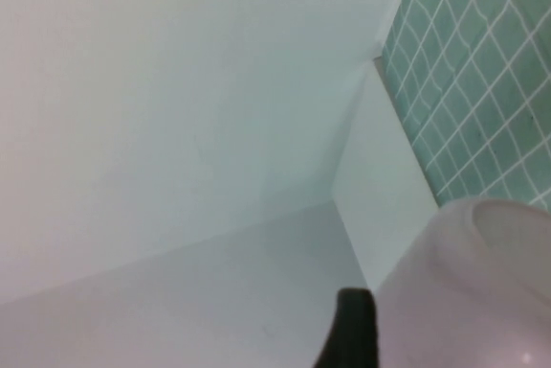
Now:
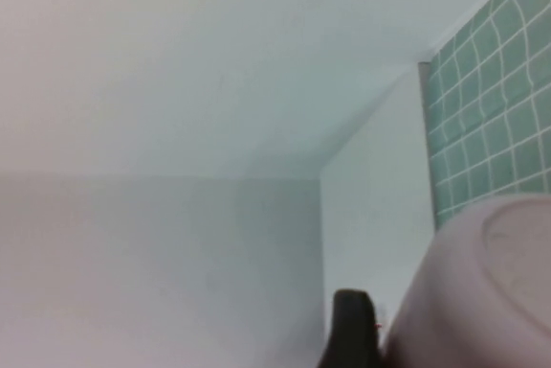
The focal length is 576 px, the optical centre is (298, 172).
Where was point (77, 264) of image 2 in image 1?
[127, 353]
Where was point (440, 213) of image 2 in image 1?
[438, 194]
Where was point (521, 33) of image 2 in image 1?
[444, 1]
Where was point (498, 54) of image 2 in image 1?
[432, 28]
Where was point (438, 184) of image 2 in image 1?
[427, 167]
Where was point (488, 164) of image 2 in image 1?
[459, 133]
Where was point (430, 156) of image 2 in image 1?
[412, 143]
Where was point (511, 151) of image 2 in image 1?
[473, 115]
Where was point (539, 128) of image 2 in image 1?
[488, 85]
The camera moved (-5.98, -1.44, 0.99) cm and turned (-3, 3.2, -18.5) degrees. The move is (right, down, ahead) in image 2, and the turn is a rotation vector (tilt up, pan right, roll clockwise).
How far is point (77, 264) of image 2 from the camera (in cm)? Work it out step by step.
Same point in image 1: (127, 353)
Lens distortion: small
Without the rotation = (127, 353) rotated by (3, -3.2, 18.5) degrees = (50, 255)
Disparity in x = 50 - 77 = -27 px
Pixels from centre = 50 - 298 = -248 px
Depth = (focal length * move right - pixels from centre * move ahead) / disparity = (576 * (-5.98) - (-248) * 0.99) / (-27) = (-3444.48 - (-245.52)) / (-27) = -3198.96 / (-27) = 118.5 cm
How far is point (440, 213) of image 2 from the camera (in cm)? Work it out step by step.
Same point in image 1: (438, 194)
Lens distortion: small
Without the rotation = (438, 194) rotated by (3, -3.2, 18.5) degrees = (395, 202)
Disparity in x = 395 - 440 = -45 px
Pixels from centre = 395 - 298 = 97 px
Depth = (focal length * move right - pixels from centre * move ahead) / disparity = (576 * (-5.98) - 97 * 0.99) / (-45) = (-3444.48 - 96.03) / (-45) = -3540.51 / (-45) = 78.7 cm
